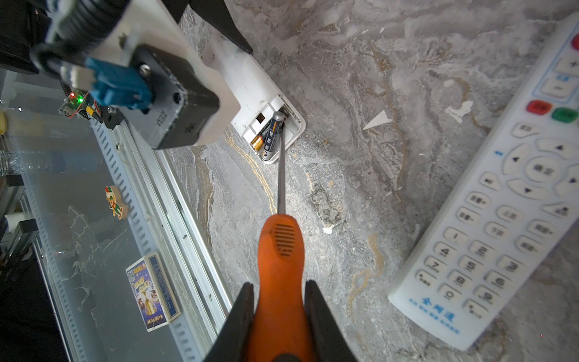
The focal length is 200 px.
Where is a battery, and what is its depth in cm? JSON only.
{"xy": [276, 122], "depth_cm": 17.9}
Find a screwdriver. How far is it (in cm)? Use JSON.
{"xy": [280, 337], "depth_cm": 6.4}
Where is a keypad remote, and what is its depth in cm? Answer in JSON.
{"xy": [509, 210], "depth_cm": 11.2}
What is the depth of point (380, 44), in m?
0.151
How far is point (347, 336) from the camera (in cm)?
18.0
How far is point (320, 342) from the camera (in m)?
0.063
